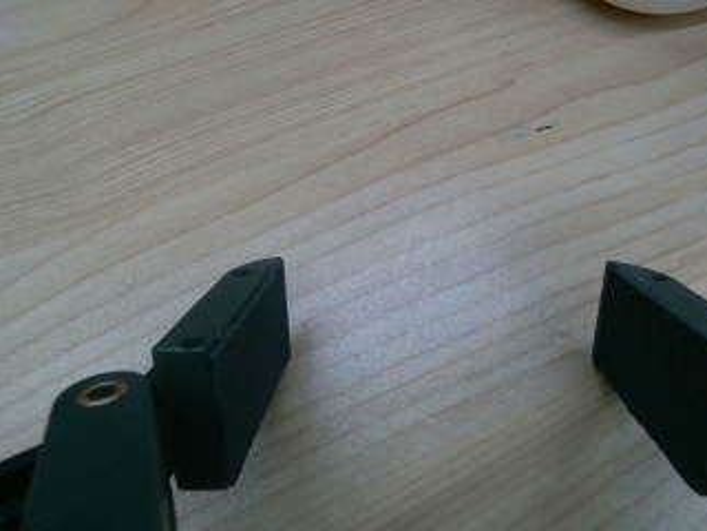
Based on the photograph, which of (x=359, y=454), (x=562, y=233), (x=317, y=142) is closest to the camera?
(x=359, y=454)

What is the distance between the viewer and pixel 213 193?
13.2 cm

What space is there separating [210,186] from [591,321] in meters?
0.102

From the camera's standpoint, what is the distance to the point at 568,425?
95 mm

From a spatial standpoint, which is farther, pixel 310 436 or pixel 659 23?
pixel 659 23

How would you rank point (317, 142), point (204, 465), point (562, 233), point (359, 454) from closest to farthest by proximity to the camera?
point (204, 465) < point (359, 454) < point (562, 233) < point (317, 142)

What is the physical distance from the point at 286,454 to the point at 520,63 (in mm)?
133

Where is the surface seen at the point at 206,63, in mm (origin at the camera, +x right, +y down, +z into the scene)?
(-47, -65, 158)

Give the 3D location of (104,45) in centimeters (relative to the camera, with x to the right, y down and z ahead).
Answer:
(-8.1, -7.3, 16.5)

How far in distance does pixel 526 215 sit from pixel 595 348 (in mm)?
38

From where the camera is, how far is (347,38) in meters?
0.160

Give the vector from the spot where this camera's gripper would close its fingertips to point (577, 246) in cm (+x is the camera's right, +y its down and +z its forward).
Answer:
(3.6, -1.2, 0.3)

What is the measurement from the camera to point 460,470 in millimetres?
93

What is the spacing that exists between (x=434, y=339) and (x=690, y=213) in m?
0.077

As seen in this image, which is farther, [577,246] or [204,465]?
[577,246]

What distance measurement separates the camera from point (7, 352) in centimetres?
11.4

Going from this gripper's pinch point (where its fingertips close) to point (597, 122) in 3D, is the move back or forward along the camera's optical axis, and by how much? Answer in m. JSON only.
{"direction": "forward", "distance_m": 0.022}

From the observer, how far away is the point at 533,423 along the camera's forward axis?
0.096 meters

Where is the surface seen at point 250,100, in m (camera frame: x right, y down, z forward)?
(-0.031, -0.050, 0.148)

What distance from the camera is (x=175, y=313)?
0.378 feet

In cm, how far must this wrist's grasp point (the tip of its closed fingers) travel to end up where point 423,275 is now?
0.6

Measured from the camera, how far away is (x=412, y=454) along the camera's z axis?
0.313 feet

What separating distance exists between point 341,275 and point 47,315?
0.069m

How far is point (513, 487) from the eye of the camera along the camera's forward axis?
91 millimetres

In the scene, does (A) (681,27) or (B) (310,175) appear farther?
(A) (681,27)

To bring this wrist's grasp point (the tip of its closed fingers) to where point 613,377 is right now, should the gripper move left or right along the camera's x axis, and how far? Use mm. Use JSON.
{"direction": "right", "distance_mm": 33}

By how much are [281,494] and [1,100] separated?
0.477 feet
